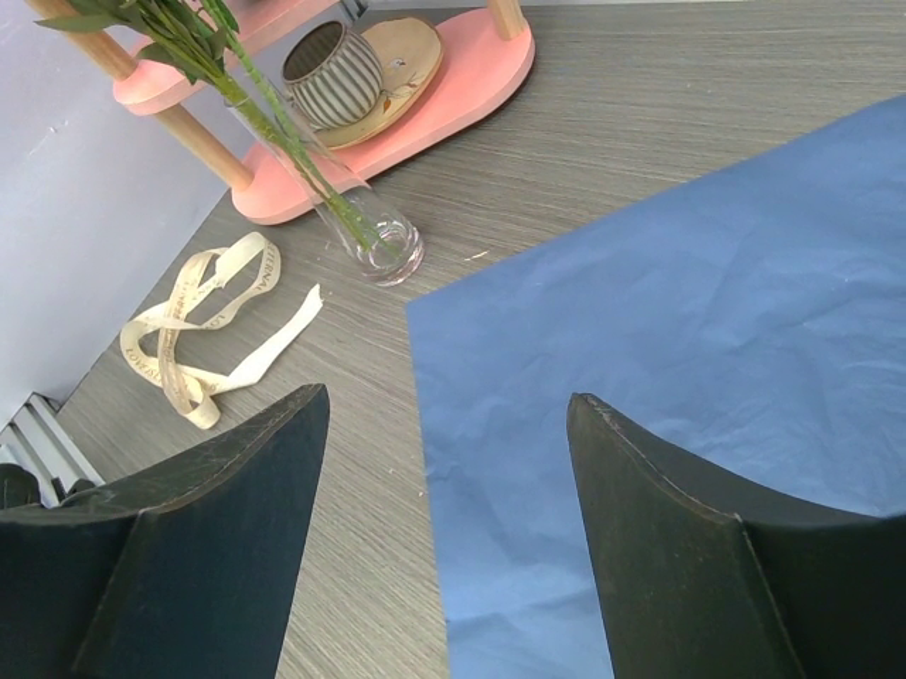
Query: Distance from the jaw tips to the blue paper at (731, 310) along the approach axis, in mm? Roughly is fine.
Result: Around 178 millimeters forward.
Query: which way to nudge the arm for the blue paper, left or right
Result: Right.
